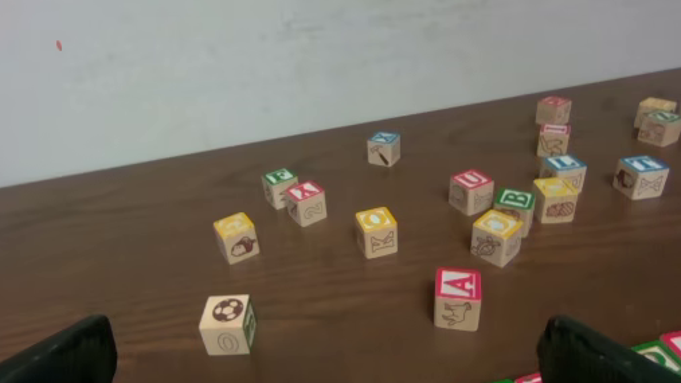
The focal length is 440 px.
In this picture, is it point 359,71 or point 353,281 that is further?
point 359,71

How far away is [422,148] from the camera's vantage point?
22.08 inches

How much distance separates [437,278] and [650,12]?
2.067 ft

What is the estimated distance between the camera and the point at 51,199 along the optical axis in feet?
1.740

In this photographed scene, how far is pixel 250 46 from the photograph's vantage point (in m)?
0.562

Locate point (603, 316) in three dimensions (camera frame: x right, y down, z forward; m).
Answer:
(0.184, 0.087, 0.311)

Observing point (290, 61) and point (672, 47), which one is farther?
point (672, 47)

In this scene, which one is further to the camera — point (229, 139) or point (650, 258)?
point (229, 139)

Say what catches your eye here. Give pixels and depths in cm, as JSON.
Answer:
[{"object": "bare white wall", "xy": [292, 24], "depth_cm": 56.1}]

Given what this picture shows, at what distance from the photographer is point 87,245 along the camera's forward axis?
43.7cm

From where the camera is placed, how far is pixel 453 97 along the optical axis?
0.663 m

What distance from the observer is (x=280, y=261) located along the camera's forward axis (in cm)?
39.1

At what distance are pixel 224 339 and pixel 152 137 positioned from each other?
386 mm

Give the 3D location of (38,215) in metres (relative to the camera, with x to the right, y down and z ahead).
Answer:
(-0.357, 0.029, 0.497)

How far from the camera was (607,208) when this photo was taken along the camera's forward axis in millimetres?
417

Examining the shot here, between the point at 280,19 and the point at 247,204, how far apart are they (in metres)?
0.248

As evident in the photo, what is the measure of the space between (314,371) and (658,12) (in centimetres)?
74.0

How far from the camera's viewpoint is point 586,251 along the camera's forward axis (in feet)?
1.211
